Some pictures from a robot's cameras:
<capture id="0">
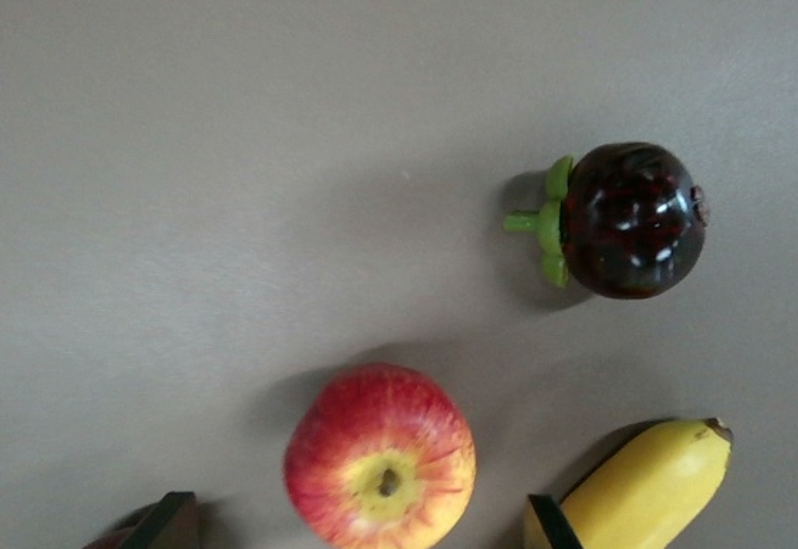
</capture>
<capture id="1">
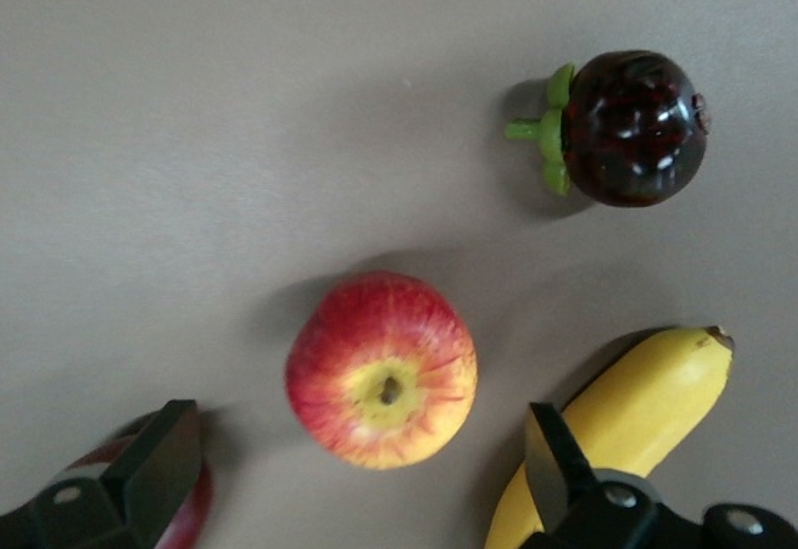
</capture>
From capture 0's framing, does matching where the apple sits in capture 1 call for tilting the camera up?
no
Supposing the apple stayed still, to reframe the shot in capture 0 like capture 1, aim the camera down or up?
down
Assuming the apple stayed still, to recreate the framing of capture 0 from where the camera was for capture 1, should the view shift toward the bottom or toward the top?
toward the top
